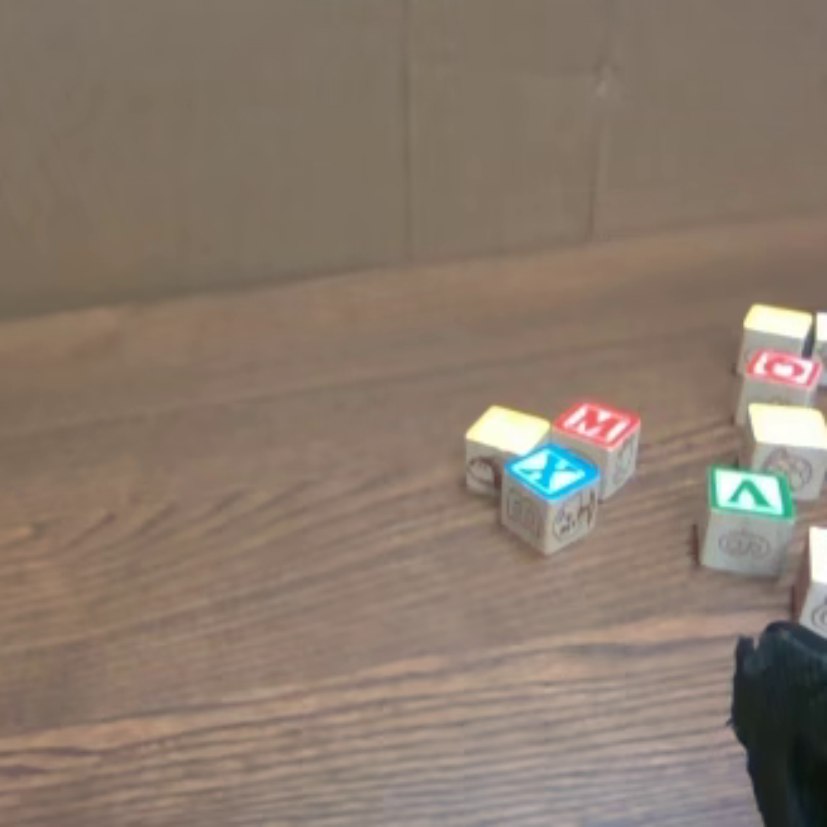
To line up with the green block at [742, 520], the gripper must shift right.
The approach-axis offset between the TCP and the green block at [742, 520] is 19 centimeters.
